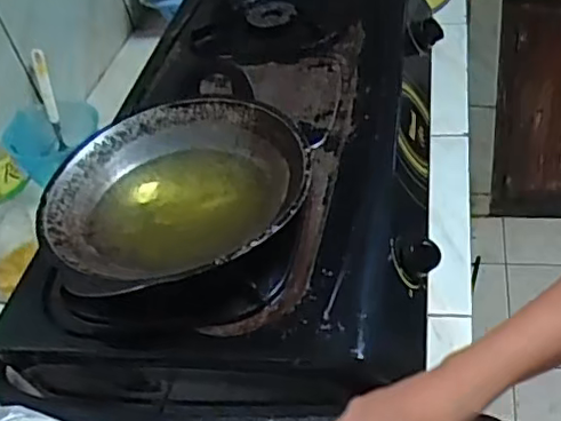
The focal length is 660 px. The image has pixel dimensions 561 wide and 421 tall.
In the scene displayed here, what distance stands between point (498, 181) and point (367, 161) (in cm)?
105.8

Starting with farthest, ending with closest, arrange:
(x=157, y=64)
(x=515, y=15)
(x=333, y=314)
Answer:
1. (x=515, y=15)
2. (x=157, y=64)
3. (x=333, y=314)

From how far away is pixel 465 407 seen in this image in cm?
40.2

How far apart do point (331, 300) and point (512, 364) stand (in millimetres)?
209

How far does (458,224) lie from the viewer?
764mm

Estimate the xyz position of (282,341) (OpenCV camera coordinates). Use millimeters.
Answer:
(4, 108, 559)

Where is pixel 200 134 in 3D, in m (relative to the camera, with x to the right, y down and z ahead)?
(-0.080, -0.078, 0.695)

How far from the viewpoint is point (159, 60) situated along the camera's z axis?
914 millimetres

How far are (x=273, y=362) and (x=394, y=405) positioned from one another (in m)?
0.141

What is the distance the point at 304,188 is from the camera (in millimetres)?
586

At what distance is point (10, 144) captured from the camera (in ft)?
2.865

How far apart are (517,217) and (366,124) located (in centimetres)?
112.3

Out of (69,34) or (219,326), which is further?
(69,34)

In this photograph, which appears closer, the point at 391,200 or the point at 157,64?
the point at 391,200

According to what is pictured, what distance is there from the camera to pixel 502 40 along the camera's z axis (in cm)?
140.0

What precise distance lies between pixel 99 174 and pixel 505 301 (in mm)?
1186

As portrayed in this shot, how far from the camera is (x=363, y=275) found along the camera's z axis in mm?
615

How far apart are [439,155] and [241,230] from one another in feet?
1.180

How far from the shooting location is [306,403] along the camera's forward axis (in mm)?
611

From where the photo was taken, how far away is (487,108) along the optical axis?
59.95 inches

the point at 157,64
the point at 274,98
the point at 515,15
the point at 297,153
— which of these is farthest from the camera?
the point at 515,15

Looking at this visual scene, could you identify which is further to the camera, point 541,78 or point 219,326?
point 541,78

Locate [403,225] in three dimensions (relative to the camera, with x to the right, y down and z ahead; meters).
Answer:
(0.128, 0.016, 0.672)
